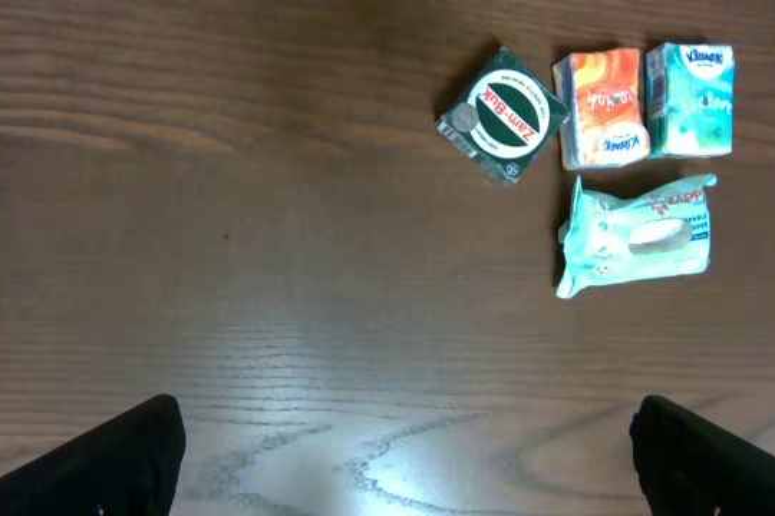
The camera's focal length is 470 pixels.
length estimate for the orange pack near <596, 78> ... 7 cm
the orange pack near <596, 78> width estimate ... 5 cm
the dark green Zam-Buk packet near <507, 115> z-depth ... 30 cm
